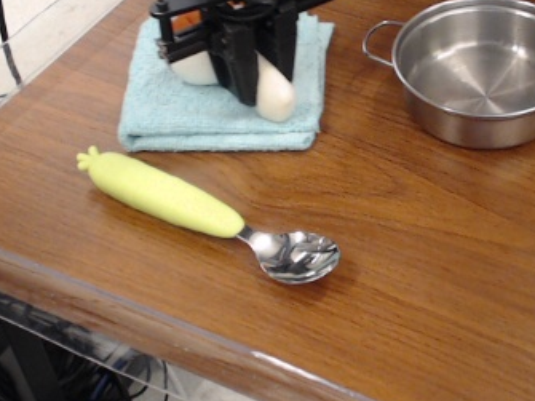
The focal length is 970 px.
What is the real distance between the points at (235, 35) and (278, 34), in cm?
2.8
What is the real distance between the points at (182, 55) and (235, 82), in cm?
3.3
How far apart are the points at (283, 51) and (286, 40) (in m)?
0.006
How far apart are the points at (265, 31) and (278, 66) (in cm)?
1.9
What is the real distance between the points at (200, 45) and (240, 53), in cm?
2.0
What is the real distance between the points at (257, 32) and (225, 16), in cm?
3.8
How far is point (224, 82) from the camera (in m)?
0.51
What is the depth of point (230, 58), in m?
0.48
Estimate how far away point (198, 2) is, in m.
0.45
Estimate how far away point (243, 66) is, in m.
0.48
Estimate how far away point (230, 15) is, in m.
0.47
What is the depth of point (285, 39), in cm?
49.3
